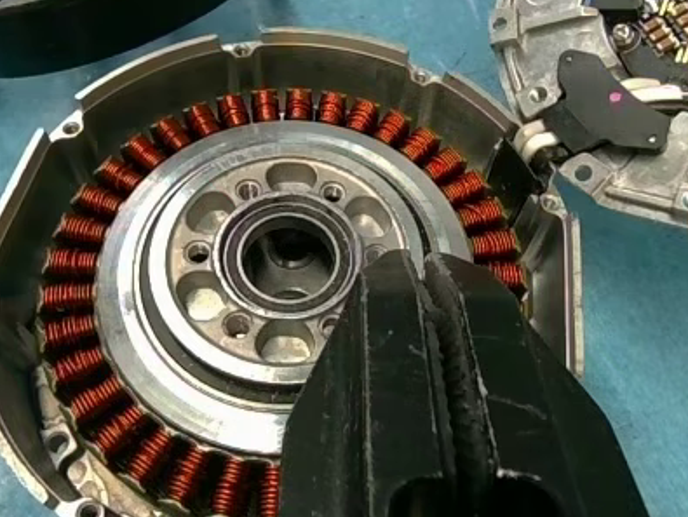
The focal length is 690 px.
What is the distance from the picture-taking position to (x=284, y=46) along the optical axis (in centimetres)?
12.9

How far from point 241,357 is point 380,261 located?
0.086ft

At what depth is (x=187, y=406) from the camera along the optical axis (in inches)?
4.07

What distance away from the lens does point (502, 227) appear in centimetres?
12.0

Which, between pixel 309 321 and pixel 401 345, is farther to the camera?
pixel 309 321

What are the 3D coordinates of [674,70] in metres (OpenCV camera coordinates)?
(0.056, -0.032, 0.114)

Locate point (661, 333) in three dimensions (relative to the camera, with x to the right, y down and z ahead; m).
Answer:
(0.060, 0.014, 0.132)

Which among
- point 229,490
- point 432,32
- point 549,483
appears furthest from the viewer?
point 432,32

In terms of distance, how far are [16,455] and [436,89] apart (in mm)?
91

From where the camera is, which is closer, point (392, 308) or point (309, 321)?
point (392, 308)

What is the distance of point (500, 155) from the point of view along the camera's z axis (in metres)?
0.123

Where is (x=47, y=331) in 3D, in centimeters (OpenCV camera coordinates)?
(-4.7, 1.2, 11.0)

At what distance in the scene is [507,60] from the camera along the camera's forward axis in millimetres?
127

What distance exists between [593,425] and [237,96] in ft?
0.296

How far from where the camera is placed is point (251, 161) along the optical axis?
4.70 inches

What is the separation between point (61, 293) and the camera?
0.113 m

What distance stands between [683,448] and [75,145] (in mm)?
119

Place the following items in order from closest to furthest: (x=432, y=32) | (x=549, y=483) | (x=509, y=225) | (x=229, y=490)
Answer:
(x=549, y=483) → (x=229, y=490) → (x=509, y=225) → (x=432, y=32)

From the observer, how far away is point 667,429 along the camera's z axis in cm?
12.4

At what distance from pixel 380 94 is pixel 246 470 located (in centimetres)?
7.3

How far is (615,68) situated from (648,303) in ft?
0.155

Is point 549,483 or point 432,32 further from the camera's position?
point 432,32

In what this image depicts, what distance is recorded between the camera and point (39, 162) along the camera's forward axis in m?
0.116
